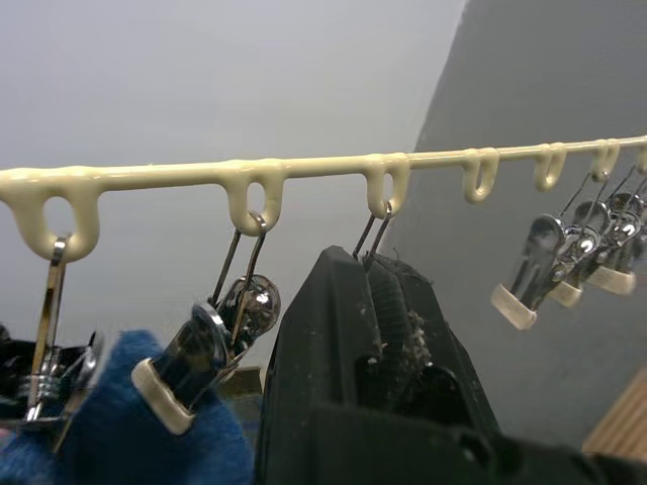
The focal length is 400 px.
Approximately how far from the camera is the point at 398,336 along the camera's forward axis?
0.233 ft

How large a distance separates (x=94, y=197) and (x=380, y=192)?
72 millimetres

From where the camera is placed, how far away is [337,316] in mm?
68

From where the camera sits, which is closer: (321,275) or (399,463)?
(399,463)

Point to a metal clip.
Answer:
(372, 235)

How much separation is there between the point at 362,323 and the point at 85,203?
6.4cm

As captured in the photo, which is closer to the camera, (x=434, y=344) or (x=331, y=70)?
(x=434, y=344)

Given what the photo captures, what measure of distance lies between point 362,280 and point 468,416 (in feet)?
0.100

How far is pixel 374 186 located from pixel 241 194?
0.037 metres

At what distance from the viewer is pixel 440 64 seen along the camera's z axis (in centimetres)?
92.4

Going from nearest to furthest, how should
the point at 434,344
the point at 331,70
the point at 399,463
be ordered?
the point at 399,463, the point at 434,344, the point at 331,70

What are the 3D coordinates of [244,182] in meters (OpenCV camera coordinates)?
(-0.019, -0.015, 0.097)

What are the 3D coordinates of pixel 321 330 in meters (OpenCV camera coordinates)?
(0.000, 0.015, 0.068)

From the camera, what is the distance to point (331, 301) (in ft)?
0.237

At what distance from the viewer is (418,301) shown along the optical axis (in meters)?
0.077

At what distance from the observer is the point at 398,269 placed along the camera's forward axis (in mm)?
87

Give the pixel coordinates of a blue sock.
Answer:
[131, 435]

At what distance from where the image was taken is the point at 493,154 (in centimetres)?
13.3

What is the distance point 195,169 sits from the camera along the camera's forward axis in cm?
9.5
